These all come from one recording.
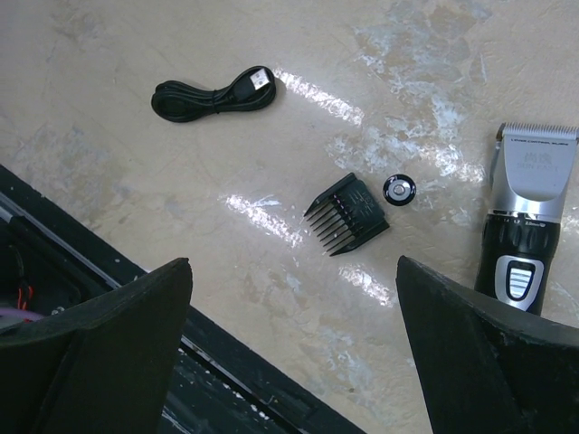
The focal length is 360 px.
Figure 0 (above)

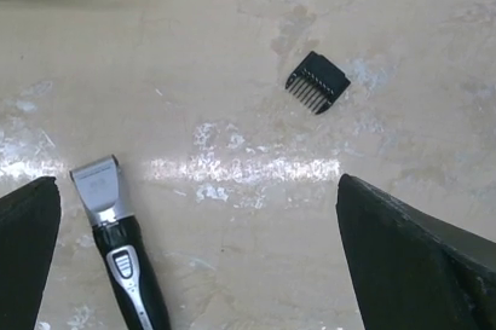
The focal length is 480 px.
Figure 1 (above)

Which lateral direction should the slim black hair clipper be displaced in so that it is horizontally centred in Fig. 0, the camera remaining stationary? Left.
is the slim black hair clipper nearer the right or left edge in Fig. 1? Left.
